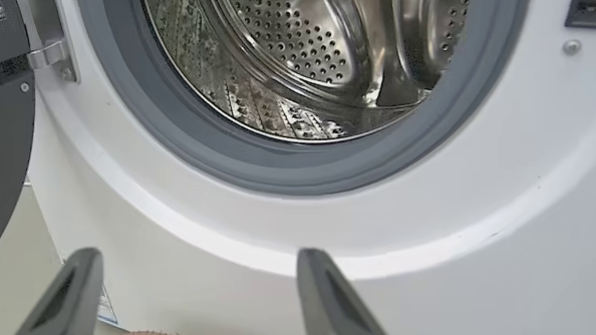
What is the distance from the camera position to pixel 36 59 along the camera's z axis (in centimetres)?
44.1

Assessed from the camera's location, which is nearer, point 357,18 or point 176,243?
point 176,243

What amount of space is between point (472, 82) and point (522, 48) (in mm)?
33

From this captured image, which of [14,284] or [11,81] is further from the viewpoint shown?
[14,284]

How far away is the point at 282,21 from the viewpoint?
0.788 meters

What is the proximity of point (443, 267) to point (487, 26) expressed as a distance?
182 mm

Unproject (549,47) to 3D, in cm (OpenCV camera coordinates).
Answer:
(14.7, -7.0, 34.4)

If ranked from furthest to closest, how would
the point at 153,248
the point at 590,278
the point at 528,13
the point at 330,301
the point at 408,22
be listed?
the point at 408,22, the point at 153,248, the point at 590,278, the point at 528,13, the point at 330,301

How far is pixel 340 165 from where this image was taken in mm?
432

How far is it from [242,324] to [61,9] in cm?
37.9

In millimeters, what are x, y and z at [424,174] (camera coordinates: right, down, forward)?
(94, 7, 414)

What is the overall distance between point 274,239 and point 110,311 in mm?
314

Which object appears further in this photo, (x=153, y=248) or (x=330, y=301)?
(x=153, y=248)

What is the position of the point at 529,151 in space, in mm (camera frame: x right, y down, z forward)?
(153, -8, 378)

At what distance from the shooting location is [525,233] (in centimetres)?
38.7

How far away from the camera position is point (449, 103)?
37.9cm

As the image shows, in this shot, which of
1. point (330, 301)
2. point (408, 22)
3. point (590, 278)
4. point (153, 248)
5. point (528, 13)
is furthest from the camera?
point (408, 22)

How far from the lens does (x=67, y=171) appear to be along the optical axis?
1.730 ft

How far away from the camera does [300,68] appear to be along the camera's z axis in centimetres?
81.6

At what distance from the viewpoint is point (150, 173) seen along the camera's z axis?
50.8 centimetres

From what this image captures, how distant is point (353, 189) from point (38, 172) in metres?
0.367

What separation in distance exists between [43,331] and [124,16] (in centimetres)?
43.8

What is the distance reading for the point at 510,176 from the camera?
39.0cm
